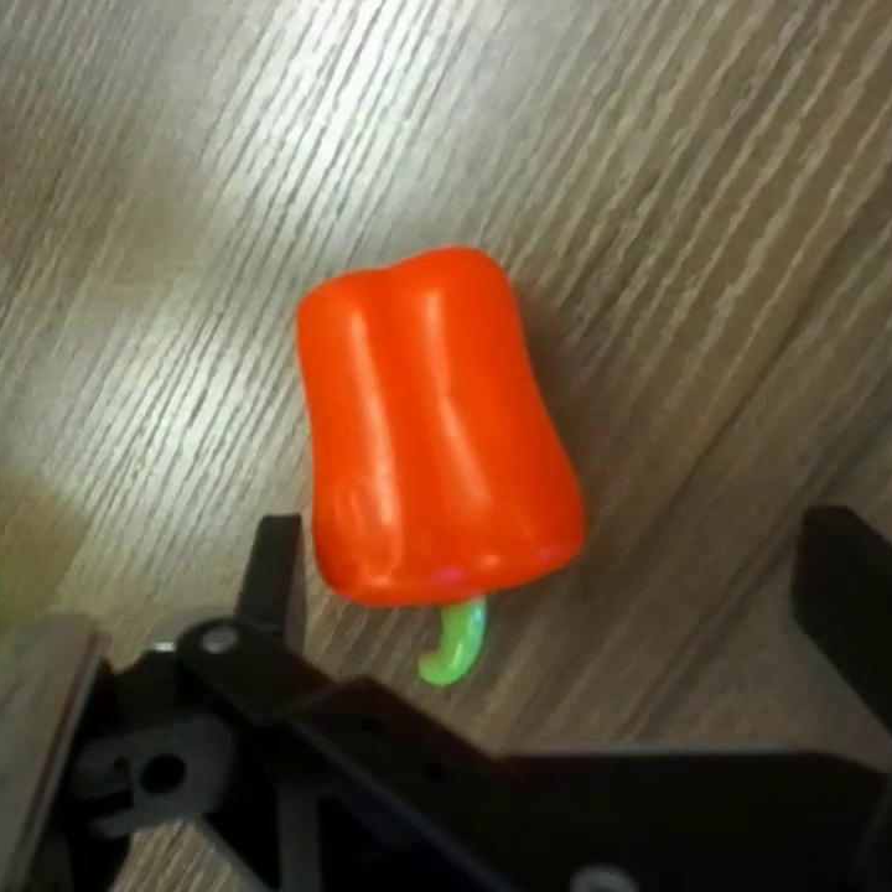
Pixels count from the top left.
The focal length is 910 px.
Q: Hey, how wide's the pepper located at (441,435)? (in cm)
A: Roughly 4 centimetres
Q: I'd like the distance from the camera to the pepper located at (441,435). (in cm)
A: Roughly 15 centimetres
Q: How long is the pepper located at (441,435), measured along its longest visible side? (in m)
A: Roughly 0.07 metres
